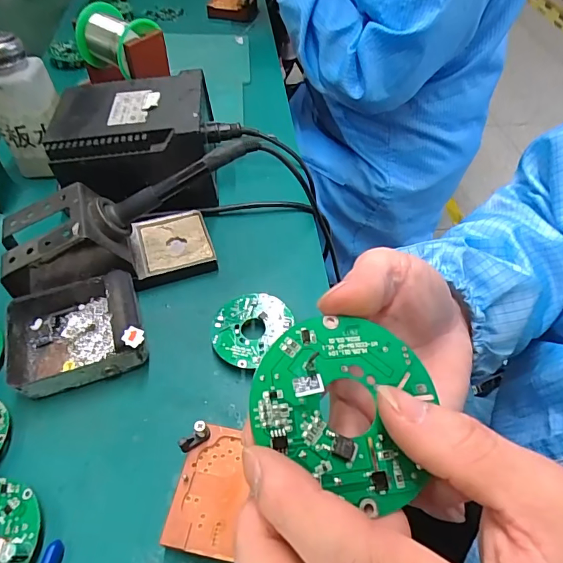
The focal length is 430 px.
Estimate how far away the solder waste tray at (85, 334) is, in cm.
32.1
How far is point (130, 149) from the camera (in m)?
0.374
